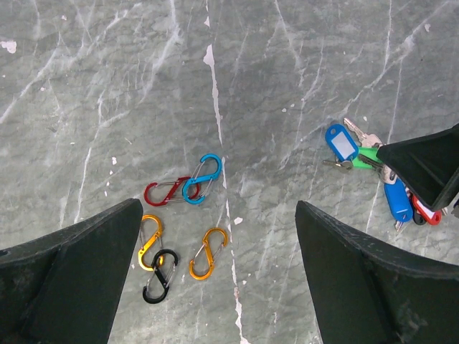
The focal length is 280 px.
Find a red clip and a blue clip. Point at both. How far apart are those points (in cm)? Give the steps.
Red clip: at (169, 197), depth: about 25.9 cm
Blue clip: at (195, 179), depth: about 25.8 cm
Gap across the image: about 2.9 cm
Depth gap = 25.9 - 25.8 = 0.1 cm
Total distance = sqrt(gap across the image^2 + depth gap^2) = sqrt(2.9^2 + 0.1^2) = 2.9 cm
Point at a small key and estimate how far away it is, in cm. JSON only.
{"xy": [368, 140], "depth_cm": 30.2}
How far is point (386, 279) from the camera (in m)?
0.07
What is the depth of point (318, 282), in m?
0.12
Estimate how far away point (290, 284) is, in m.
0.28
